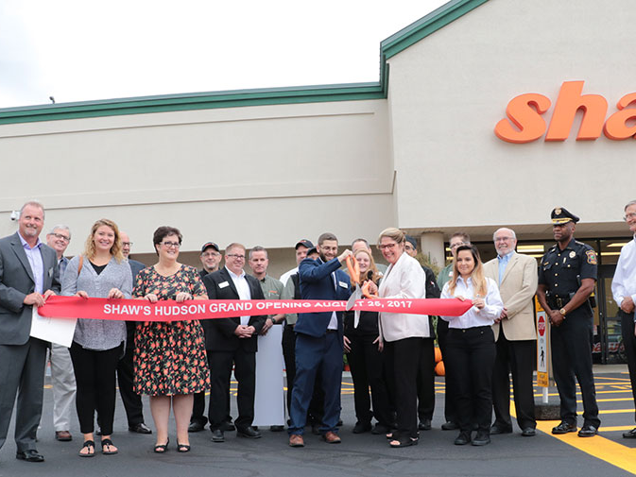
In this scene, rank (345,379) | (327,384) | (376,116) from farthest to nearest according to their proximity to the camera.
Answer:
(376,116)
(345,379)
(327,384)

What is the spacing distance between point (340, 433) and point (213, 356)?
1.62 m

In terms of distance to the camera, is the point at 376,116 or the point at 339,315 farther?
the point at 376,116

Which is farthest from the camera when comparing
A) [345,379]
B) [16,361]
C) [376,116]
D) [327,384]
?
[376,116]

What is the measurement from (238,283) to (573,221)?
3.57 meters

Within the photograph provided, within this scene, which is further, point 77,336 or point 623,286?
point 623,286

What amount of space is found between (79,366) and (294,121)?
41.8 feet

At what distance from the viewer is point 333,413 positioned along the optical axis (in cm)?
629

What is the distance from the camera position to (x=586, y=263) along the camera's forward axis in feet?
21.0

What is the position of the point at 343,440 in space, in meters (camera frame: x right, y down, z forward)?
(0.26, 2.04, 6.37)

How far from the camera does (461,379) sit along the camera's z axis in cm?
608

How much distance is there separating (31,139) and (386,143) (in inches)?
409

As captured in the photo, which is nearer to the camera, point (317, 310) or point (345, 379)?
point (317, 310)

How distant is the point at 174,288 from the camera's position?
5.77 meters

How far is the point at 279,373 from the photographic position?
23.1 feet

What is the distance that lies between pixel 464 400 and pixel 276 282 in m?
3.02

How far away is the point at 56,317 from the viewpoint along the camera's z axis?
546 centimetres

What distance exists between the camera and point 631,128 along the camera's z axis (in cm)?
1427

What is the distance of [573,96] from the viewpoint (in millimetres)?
14410

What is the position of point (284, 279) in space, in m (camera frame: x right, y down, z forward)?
(-0.46, 0.57, 8.84)

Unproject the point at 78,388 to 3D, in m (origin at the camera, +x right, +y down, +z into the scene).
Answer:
(-2.11, 1.33, 5.56)

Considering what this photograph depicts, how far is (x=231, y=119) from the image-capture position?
17580mm

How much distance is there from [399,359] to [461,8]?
1118 centimetres
